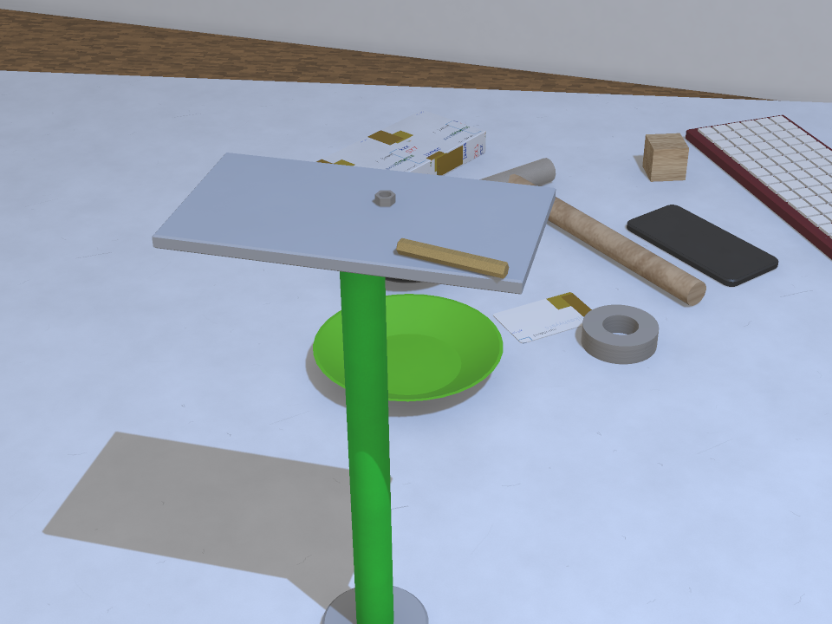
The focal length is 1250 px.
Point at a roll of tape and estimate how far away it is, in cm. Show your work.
Position in the image: (620, 345)
Opposite edges: (581, 334), (658, 334)
Apparent span = 658 - 581 = 77 px
Real span ≈ 6.6 cm
Depth = focal length * real span / apparent span = 1250 * 6.6 / 77 = 107.1 cm
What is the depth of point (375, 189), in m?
0.68
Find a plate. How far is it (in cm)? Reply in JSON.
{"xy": [422, 347], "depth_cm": 110.5}
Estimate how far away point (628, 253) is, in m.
1.21
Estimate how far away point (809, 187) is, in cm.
132.7
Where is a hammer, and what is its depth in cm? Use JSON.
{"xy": [607, 237], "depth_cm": 122.9}
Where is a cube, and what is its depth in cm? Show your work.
Position in the image: (666, 157)
Opposite edges: (665, 133), (665, 180)
Apparent span = 180 - 133 = 47 px
Real span ≈ 5.2 cm
Depth = focal length * real span / apparent span = 1250 * 5.2 / 47 = 138.3 cm
